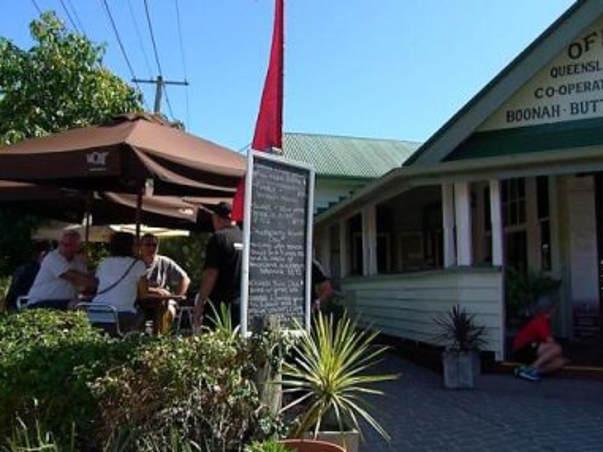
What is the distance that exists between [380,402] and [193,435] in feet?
12.9

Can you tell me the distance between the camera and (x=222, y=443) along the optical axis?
12.7 feet

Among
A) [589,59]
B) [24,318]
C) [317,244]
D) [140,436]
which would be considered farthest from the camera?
[317,244]

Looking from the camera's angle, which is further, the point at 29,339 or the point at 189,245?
the point at 189,245

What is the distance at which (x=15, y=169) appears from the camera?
558cm

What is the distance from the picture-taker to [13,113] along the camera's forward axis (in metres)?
11.6

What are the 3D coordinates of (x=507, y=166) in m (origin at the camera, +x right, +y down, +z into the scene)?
(2.64, -0.75, 8.09)

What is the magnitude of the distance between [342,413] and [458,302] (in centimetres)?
463

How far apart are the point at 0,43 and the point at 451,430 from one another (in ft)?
33.8

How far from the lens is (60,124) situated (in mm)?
11717

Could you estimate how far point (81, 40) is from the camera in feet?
39.4

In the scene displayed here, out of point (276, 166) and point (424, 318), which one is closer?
point (276, 166)

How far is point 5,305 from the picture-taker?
7.42 meters

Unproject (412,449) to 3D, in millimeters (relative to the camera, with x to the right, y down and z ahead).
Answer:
(959, 1936, 5346)

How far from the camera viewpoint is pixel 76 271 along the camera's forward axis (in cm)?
633

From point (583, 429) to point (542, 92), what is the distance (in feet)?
16.9

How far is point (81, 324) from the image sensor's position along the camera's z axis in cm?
465

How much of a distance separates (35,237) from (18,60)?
3105mm

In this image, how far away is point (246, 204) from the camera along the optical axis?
4.28 m

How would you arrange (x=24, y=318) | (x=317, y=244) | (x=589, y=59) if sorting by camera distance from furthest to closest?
(x=317, y=244) → (x=589, y=59) → (x=24, y=318)

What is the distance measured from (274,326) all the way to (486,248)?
8.59 meters

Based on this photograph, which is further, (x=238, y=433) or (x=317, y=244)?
(x=317, y=244)

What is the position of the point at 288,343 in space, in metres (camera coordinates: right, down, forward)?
(-0.08, 0.79, 4.19)
